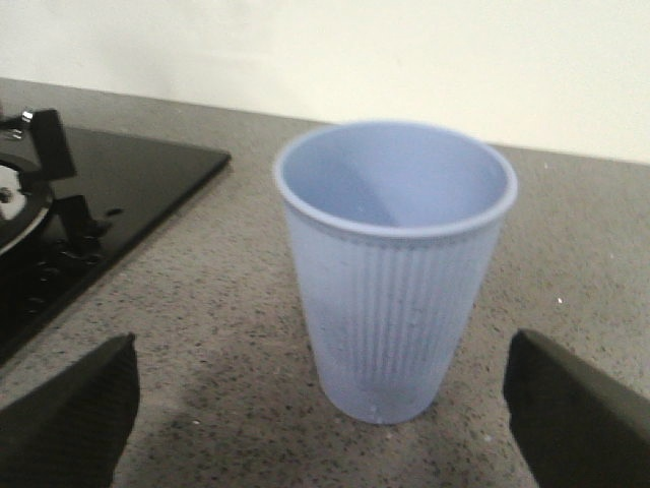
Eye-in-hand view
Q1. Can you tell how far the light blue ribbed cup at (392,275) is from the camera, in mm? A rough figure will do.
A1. 152 millimeters

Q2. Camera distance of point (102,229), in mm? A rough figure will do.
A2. 319 millimeters

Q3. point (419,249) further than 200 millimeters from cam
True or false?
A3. false

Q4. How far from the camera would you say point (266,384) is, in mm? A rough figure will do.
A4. 228 millimeters

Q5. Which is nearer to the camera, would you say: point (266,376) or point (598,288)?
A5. point (266,376)

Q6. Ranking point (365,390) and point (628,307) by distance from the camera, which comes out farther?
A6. point (628,307)

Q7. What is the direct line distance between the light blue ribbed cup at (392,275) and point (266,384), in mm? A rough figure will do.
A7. 106 millimeters

